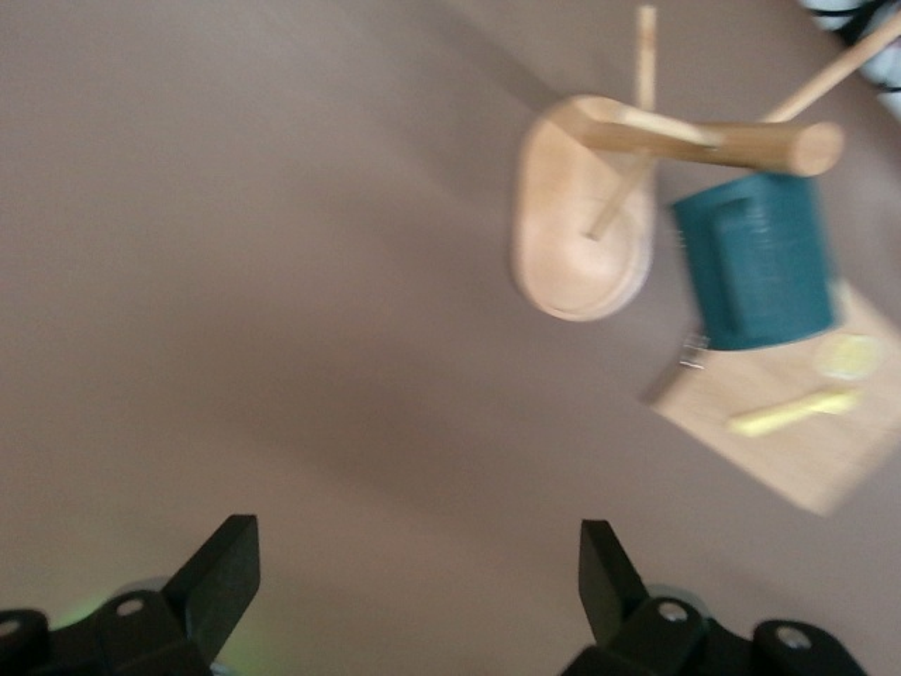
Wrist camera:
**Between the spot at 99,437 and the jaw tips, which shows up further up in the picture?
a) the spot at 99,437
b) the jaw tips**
a

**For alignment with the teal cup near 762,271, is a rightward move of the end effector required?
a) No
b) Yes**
b

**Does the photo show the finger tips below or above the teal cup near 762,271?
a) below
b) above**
a

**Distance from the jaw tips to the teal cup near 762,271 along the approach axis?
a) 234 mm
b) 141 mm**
b

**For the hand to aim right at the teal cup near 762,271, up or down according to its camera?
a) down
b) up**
b

